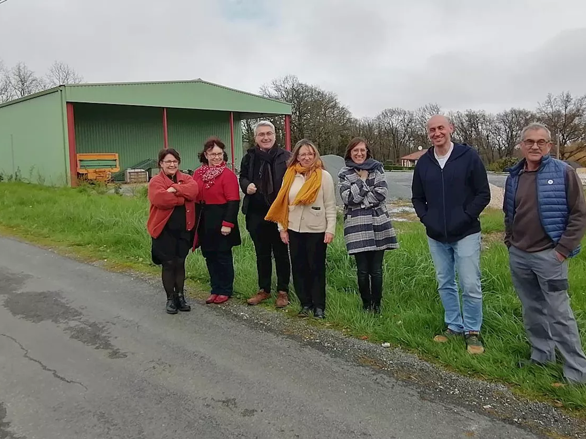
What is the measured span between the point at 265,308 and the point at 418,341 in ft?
5.47

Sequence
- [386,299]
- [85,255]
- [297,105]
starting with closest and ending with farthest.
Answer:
[386,299] → [85,255] → [297,105]

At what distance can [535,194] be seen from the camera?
311cm

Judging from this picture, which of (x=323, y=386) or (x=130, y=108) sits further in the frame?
(x=130, y=108)

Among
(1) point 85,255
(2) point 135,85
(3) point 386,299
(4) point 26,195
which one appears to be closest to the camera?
(3) point 386,299

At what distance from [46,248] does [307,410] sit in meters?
6.93

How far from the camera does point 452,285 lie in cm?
390

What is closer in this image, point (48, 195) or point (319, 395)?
point (319, 395)

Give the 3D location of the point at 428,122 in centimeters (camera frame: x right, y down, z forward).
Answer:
(105, -75, 371)

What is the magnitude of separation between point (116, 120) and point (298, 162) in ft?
69.6

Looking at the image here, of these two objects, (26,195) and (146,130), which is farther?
(146,130)

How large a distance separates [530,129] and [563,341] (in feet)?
4.59

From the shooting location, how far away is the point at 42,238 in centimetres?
923

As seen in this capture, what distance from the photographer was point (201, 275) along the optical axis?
6014mm

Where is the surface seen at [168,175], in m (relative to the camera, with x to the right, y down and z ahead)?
(-1.23, -0.44, 4.82)

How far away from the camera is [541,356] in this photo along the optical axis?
3320 millimetres

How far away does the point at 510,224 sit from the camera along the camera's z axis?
132 inches

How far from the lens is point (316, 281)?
15.2 ft

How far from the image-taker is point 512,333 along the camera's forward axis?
3802 millimetres

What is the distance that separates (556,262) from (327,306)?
7.17ft

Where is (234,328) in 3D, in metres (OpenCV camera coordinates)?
(-0.53, 0.99, 4.38)

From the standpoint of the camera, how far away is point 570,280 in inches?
192

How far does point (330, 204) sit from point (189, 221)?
146 centimetres
